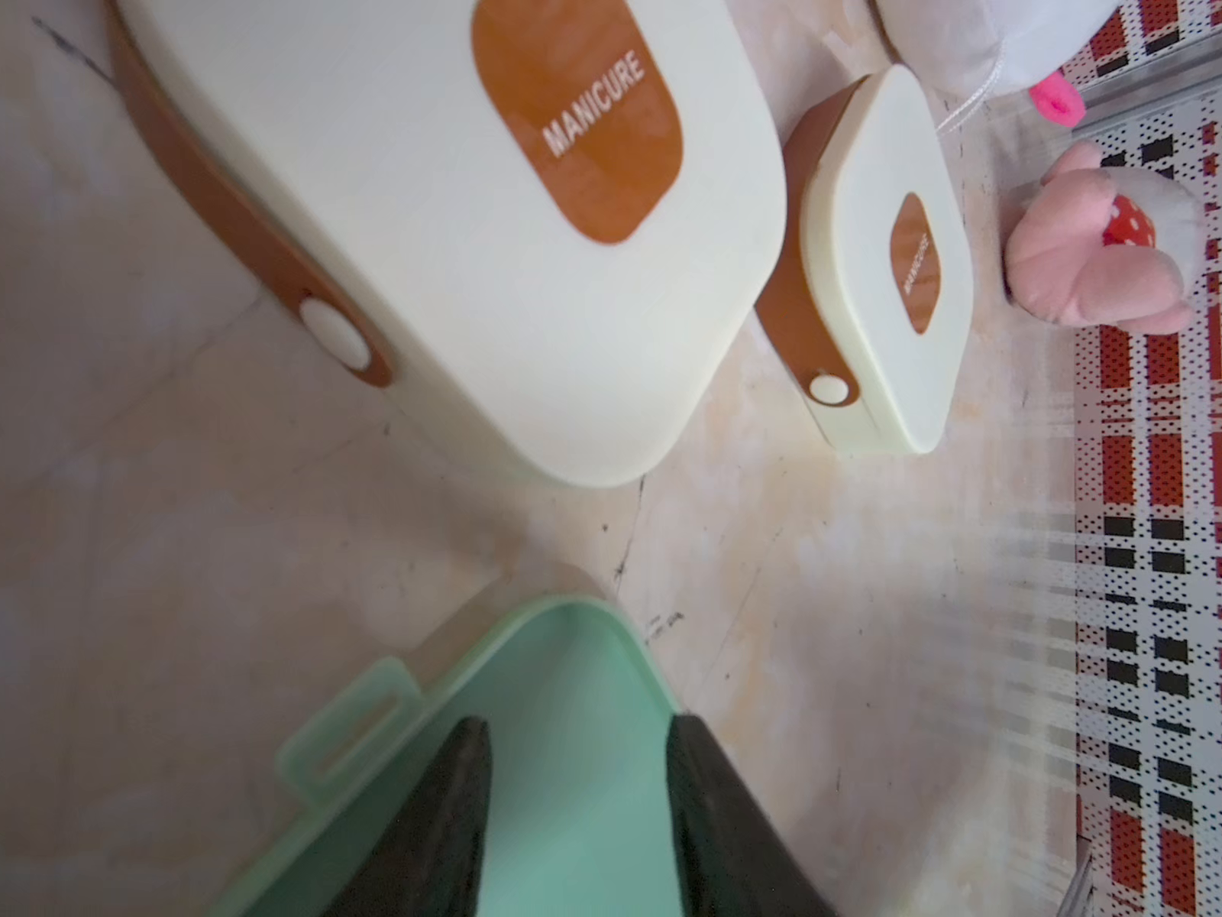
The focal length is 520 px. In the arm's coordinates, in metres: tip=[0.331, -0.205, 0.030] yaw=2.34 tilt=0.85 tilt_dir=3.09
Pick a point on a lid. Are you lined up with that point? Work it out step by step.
Lid: at (573, 792)
Going straight down, the gripper lands at: (537, 723)
Offset right in the image ≈ 0.009 m
Offset up in the image ≈ -0.016 m
Image right, in the arm's axes = (cos(yaw), sin(yaw)) = (cos(2.34), sin(2.34)) = (-0.696, 0.718)
Image up, in the arm's axes = (-sin(yaw), cos(yaw)) = (-0.718, -0.696)
Move = offset right × image right + offset up × image up = 0.009 × (-0.696, 0.718) + (-0.016) × (-0.718, -0.696) = (0.005, 0.018) m
Goal = tip + move = (0.331, -0.205) + (0.005, 0.018) = (0.336, -0.187) m
Distance to move = √(0.005² + 0.018²) = 0.019 m
Lined up (within 0.02 m)? 0.019 < 0.02, so yes
